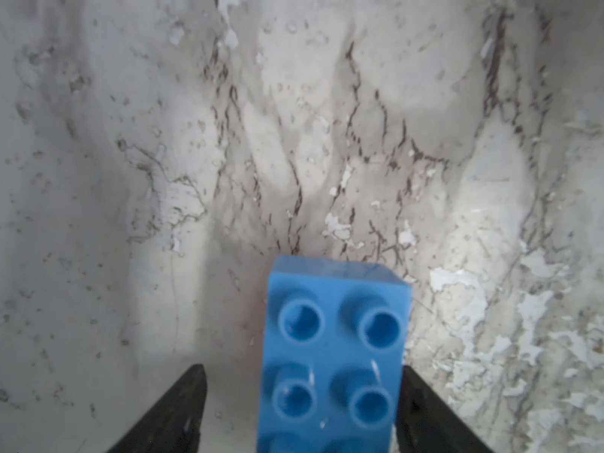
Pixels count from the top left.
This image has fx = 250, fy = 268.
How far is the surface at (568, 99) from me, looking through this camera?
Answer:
Approximately 3.5 in.
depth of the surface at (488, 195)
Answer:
I'd say 3.6 in.
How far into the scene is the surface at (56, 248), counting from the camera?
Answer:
3.7 in, roughly.
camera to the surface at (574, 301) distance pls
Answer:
It's about 3.8 in away.
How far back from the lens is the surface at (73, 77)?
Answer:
It's 3.5 in away.
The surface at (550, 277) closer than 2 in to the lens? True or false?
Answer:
false
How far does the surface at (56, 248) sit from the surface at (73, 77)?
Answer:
Approximately 2.3 in.
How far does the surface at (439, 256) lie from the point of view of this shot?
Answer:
3.7 in or so.
